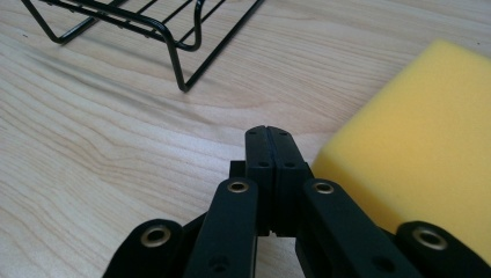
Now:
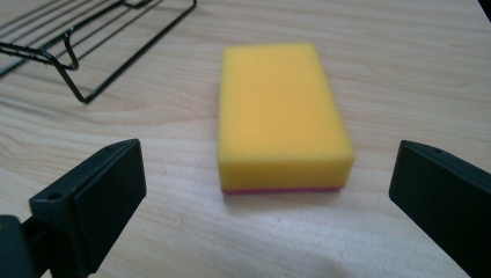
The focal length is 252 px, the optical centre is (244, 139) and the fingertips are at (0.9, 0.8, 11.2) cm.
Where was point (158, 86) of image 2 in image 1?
[273, 76]
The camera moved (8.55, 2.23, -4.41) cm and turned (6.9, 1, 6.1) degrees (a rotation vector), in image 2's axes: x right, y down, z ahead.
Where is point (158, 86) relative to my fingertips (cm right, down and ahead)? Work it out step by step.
Same point in image 1: (273, 76)
Lens distortion: small
Corrected for the turn = (273, 76) rotated by (-6.9, -1, -6.1) degrees = (263, 105)
Disparity in x = 263 - 158 = 105 px
Pixels from centre = 263 - 244 = 19 px
Depth = (focal length × move right - pixels from centre × move ahead) / disparity = (252 × 8.55 - 19 × (-4.41)) / 105 = (2154.6 - (-83.79)) / 105 = 2238.39 / 105 = 21.3 cm
Right of the camera = (x - centre x) × depth / focal length = (158 - 244) × 21.3 / 252 = -7.3 cm
Down from the camera = (y - centre y) × depth / focal length = (86 - 139) × 21.3 / 252 = -4.5 cm
Offset = (right, down, depth) - fingertips = (-7.3, -4.5, 21.3) - (0.9, 0.8, 11.2) = (-8.2, -5.3, 10.1) cm
Would closing now pinch that exact spot? no
